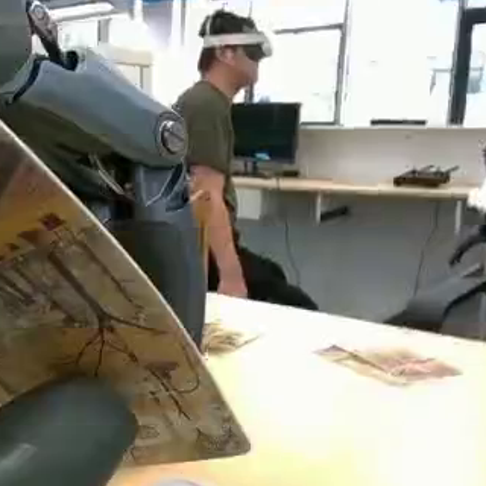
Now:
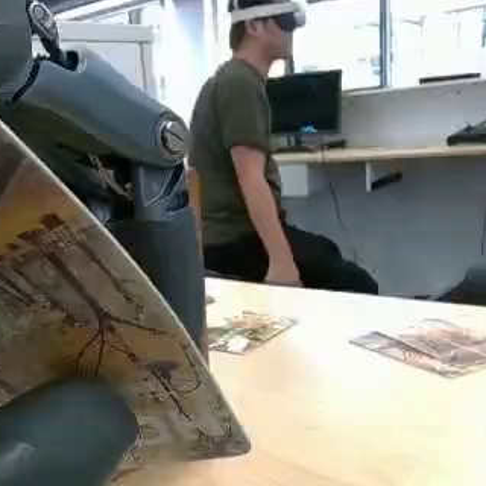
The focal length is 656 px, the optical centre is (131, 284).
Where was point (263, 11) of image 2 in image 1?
[233, 39]
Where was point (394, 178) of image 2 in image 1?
[341, 211]
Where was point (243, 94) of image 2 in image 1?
[208, 117]
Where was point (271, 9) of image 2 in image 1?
[240, 38]
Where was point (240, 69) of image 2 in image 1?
[208, 92]
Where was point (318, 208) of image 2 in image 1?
[268, 233]
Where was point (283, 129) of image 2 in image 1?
[241, 154]
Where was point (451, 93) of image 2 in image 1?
[401, 137]
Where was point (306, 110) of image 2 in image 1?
[265, 138]
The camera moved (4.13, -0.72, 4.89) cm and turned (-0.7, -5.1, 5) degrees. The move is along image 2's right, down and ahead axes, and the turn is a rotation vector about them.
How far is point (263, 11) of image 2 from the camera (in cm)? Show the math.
Same point in image 1: (233, 39)
Lens distortion: small
Without the rotation = (233, 39) rotated by (0.7, 5.1, -5) degrees = (272, 15)
Parallax in x = 272 − 263 = 9 px, too small to triangulate
Estimated depth ≈ 183.5 cm
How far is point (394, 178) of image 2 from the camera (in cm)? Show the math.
Same point in image 1: (341, 211)
Lens distortion: small
Without the rotation = (341, 211) rotated by (0.7, 5.1, -5) degrees = (400, 179)
Parallax in x = 400 − 394 = 6 px, too small to triangulate
Estimated depth ≈ 229.5 cm
